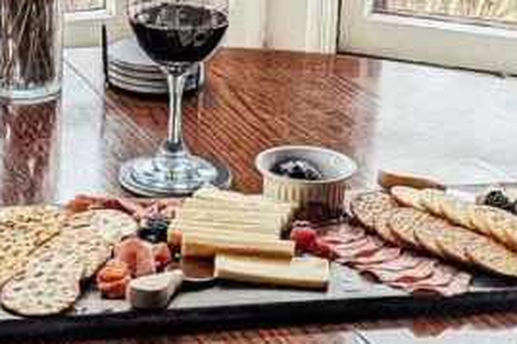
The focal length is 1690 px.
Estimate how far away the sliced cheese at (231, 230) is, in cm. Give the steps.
Endpoints: (168, 231), (280, 233)
Physical span ≈ 10.5 cm
Span in the image = √((280 - 168)² + (233 - 231)²) = 112 px
Distance = focal length × physical span / span in the image = 1690 × 10.5 / 112 = 158.4 cm
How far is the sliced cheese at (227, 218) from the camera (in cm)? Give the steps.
Endpoints: (173, 216), (283, 221)
Physical span ≈ 10.4 cm
Span in the image = √((283 - 173)² + (221 - 216)²) = 110 px
Distance = focal length × physical span / span in the image = 1690 × 10.4 / 110 = 159.8 cm
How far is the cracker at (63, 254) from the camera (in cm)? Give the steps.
Endpoints: (24, 272), (112, 242)
Physical span ≈ 8.5 cm
Span in the image = √((112 - 24)² + (272 - 242)²) = 93 px
Distance = focal length × physical span / span in the image = 1690 × 8.5 / 93 = 154.5 cm
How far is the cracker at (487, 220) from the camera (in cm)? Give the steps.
Endpoints: (467, 215), (508, 229)
Physical span ≈ 4.1 cm
Span in the image = √((508 - 467)² + (229 - 215)²) = 43 px
Distance = focal length × physical span / span in the image = 1690 × 4.1 / 43 = 161.1 cm
